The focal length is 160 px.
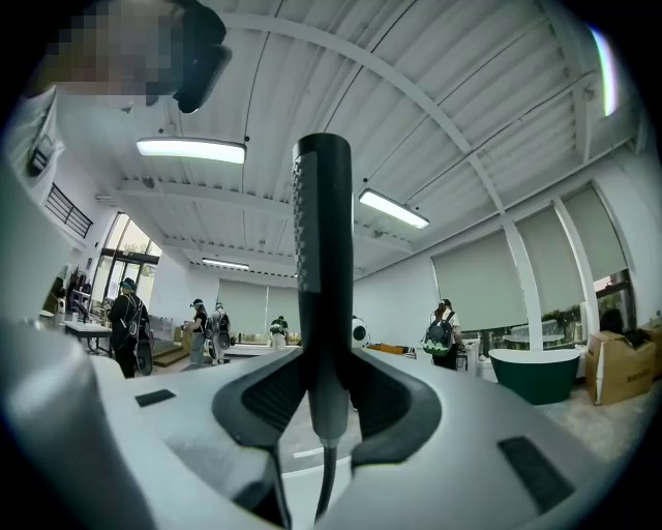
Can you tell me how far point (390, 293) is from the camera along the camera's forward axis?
3.902 m

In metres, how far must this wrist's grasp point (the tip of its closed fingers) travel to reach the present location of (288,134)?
1.755

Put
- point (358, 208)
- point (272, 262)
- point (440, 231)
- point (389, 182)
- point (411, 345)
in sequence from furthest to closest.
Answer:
point (272, 262) → point (411, 345) → point (440, 231) → point (358, 208) → point (389, 182)

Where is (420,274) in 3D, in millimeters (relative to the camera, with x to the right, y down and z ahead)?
(1970, 87, 3207)

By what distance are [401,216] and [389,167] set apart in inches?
25.37

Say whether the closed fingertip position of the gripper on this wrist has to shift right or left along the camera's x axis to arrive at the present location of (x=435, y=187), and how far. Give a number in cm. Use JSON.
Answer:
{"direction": "right", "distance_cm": 140.9}

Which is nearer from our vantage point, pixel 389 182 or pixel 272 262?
pixel 389 182

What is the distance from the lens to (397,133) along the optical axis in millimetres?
1133

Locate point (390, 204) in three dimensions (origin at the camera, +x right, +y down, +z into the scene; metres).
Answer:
(0.683, -0.774, 1.678)

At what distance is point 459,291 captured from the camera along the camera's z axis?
7.996 feet

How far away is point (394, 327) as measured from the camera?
3596mm

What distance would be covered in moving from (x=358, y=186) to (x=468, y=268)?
2.449 metres

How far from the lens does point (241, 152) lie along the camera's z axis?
1.037m

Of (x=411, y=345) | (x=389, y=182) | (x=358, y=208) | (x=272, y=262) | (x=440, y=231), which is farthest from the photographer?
(x=272, y=262)

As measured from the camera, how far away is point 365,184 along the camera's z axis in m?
1.797

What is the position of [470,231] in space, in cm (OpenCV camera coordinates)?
(254.2, -72.9, 227.9)

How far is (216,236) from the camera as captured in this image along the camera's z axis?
2.817 meters

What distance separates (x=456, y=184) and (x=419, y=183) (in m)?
0.562

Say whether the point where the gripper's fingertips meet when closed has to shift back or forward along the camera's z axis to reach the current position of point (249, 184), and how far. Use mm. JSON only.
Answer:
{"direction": "forward", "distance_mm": 1607}

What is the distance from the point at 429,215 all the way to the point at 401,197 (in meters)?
0.757

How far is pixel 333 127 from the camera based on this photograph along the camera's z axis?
1.131m

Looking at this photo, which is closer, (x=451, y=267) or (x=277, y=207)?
(x=277, y=207)

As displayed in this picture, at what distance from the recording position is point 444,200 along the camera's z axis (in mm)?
1930

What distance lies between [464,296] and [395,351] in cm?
174.6

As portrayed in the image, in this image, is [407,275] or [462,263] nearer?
[462,263]

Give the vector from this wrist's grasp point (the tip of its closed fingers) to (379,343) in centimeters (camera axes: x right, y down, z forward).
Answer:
(129.0, 190.9, 383.0)

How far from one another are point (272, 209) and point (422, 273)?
3.175 m
